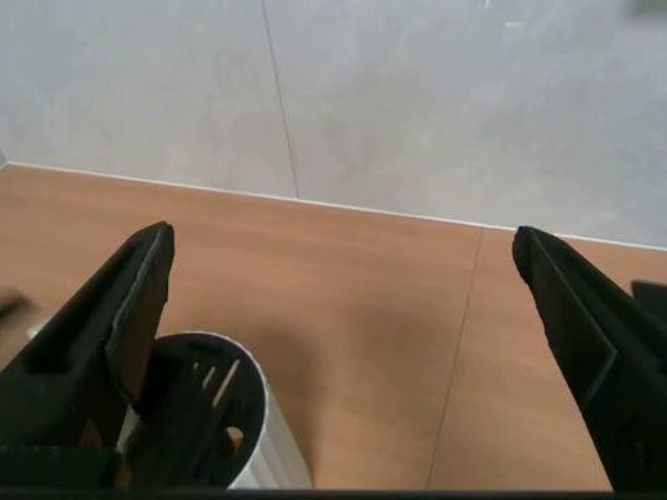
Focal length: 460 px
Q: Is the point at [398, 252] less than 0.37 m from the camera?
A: no
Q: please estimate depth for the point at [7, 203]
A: 0.949 m
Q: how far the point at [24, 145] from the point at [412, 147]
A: 0.896 m
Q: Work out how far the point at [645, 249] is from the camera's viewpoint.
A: 0.633 m
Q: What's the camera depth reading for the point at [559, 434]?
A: 0.457 m
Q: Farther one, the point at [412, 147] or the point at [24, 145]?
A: the point at [24, 145]
